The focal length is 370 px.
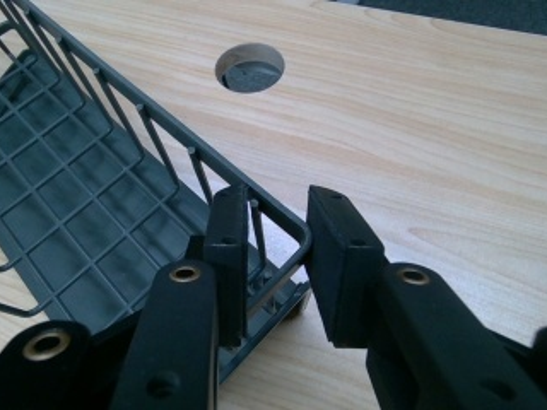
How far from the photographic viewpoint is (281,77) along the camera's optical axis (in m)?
0.260

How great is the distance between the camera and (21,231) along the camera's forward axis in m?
0.216

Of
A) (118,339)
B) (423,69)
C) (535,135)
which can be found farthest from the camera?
(423,69)

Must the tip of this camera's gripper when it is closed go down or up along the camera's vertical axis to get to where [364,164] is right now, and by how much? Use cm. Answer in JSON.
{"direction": "up", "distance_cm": 3.0}

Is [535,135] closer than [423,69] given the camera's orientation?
Yes

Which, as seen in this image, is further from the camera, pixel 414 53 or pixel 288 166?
pixel 414 53

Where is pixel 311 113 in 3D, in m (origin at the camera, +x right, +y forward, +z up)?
(0.025, 0.244, 0.060)

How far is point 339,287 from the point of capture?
0.263 feet

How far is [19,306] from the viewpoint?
0.192 meters

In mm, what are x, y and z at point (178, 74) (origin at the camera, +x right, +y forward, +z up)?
(-69, 266, 95)

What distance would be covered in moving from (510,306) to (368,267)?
0.484 ft

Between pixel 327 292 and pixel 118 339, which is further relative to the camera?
pixel 327 292

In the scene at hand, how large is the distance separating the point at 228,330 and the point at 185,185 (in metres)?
0.153

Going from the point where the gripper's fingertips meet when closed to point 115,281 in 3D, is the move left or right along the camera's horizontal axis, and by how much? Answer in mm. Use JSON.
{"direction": "left", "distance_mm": 86}

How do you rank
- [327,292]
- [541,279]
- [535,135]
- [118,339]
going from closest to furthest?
[118,339]
[327,292]
[541,279]
[535,135]

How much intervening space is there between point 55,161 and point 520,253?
0.918ft

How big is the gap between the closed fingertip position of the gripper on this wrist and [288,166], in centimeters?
11.8

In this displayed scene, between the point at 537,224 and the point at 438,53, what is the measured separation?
131 millimetres

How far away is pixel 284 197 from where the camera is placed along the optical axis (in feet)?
0.713

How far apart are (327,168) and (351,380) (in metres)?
0.115

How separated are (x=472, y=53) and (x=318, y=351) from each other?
22.3 centimetres

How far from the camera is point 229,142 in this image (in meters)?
0.236

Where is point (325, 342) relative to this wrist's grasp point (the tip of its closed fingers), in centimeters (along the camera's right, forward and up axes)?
(2.4, 6.8, -6.0)

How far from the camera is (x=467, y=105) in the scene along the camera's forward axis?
24.2 cm

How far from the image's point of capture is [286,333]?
0.183m

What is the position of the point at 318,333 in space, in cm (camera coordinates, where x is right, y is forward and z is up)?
(2.2, 18.3, -6.3)

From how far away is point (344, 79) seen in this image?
0.841ft
